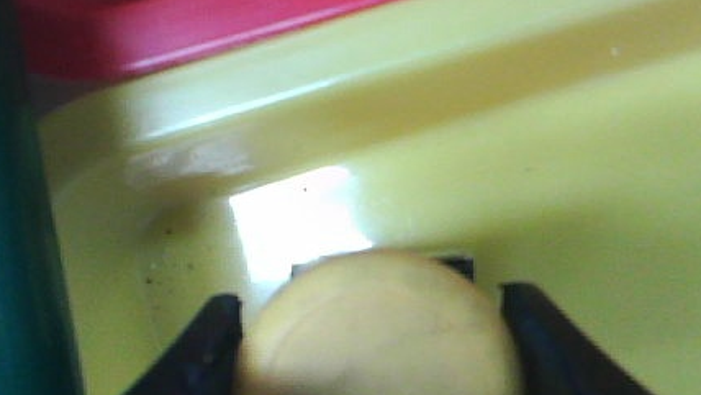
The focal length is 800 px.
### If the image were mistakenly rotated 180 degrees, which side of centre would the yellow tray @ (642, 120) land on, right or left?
Left.

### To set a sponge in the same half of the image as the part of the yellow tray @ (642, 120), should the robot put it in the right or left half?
Right.

